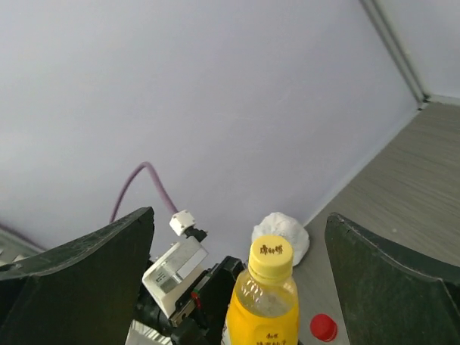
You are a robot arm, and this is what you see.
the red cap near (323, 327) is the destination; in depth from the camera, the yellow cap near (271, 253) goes farther
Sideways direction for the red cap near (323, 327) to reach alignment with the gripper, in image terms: left.
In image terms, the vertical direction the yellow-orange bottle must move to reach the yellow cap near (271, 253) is up.
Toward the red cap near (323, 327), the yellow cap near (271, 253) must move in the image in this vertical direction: down.
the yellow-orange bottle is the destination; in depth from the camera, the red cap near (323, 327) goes closer
